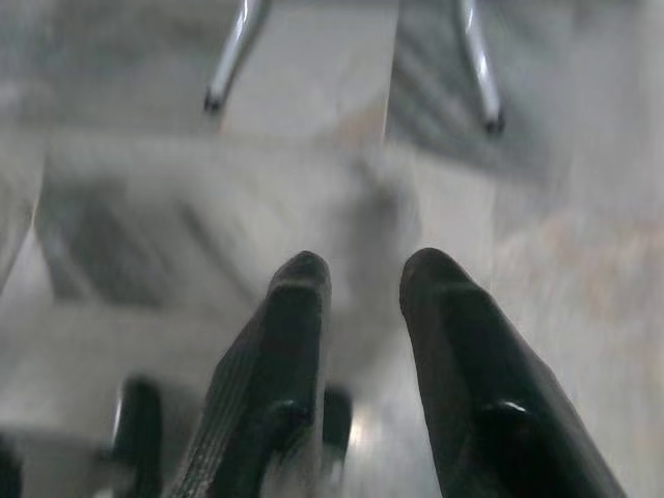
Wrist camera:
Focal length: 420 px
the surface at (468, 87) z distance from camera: 74.6 centimeters
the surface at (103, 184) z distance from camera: 80.2 centimeters
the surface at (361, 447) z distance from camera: 60.1 centimeters
